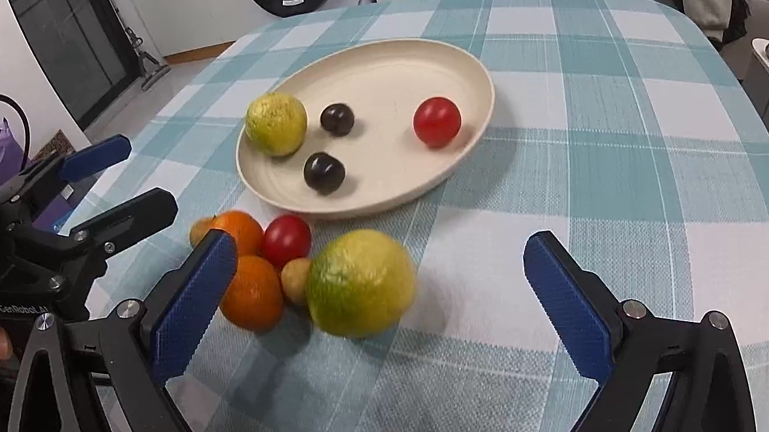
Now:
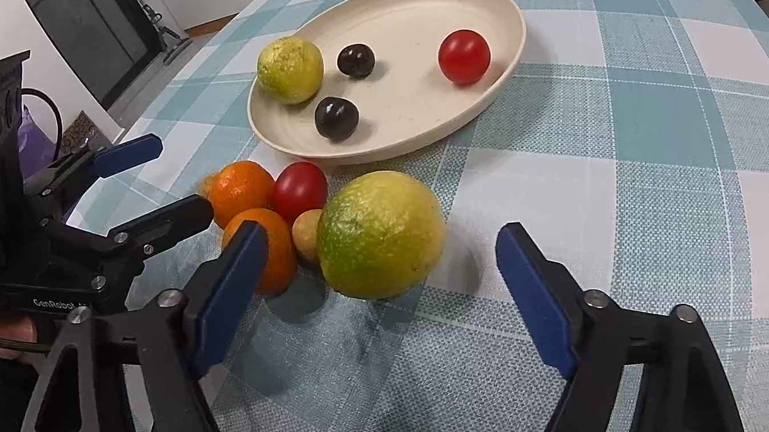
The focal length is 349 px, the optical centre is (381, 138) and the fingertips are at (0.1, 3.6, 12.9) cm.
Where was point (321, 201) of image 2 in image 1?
[306, 251]
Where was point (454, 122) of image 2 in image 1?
[427, 184]
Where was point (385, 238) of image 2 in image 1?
[366, 288]
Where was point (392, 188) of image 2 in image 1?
[373, 247]
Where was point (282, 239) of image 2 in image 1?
[271, 283]
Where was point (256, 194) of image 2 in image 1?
[248, 243]
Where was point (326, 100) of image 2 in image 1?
[313, 157]
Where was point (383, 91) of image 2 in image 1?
[362, 149]
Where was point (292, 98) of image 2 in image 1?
[277, 151]
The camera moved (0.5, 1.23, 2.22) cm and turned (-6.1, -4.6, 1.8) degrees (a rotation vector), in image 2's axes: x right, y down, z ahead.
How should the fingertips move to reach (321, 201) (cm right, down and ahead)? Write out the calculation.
Match in image 1: (306, 251)
Lens distortion: too large to triangulate
Depth by eye ≈ 16.9 cm
Right of the camera = (x - centre x) · depth / focal length = (321 - 381) · 16.9 / 349 = -2.9 cm
Down from the camera = (y - centre y) · depth / focal length = (201 - 138) · 16.9 / 349 = 3.1 cm
From the fingertips = (right, down, depth) - fingertips = (-2.9, 3.1, 16.9) - (0.1, 3.6, 12.9) = (-3.0, -0.5, 4.0) cm
Is that point where the fingertips would close? no
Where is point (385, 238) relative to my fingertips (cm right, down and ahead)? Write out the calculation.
Match in image 1: (366, 288)
Lens distortion: small
With the camera's turn undone = (366, 288) rotated by (6.1, 4.6, -1.8) degrees = (398, 246)
Shift in x = 398 - 385 = 13 px
Pixels from centre = 398 - 381 = 17 px
Depth = (focal length · move right - pixels from centre · move ahead) / shift = (349 · 0.5 - 17 · 2.22) / 13 = (174.5 - 37.74) / 13 = 136.76 / 13 = 10.5 cm
Right of the camera = (x - centre x) · depth / focal length = (385 - 381) · 10.5 / 349 = 0.1 cm
Down from the camera = (y - centre y) · depth / focal length = (238 - 138) · 10.5 / 349 = 3.0 cm
From the fingertips = (right, down, depth) - fingertips = (0.1, 3.0, 10.5) - (0.1, 3.6, 12.9) = (0.0, -0.6, -2.4) cm
Is that point where the fingertips would close? maybe
